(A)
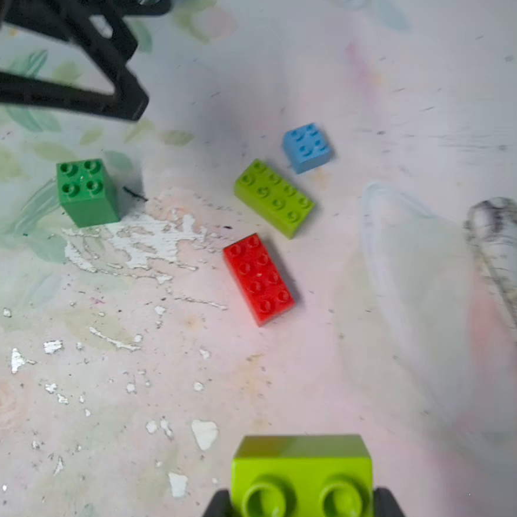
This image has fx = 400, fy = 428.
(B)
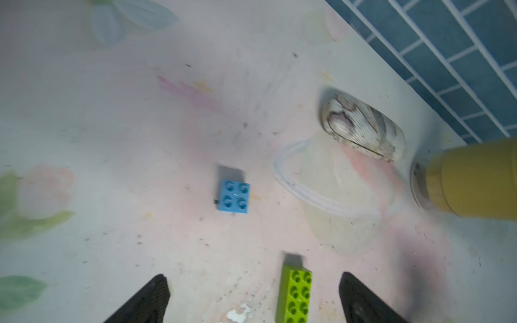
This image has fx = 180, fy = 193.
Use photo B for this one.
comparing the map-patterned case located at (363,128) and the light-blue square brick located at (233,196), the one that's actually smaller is the light-blue square brick.
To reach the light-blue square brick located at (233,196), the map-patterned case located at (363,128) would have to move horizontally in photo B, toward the left.
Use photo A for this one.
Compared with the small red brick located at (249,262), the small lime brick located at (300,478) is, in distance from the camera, closer.
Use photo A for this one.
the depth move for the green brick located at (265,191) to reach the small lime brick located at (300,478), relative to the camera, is closer
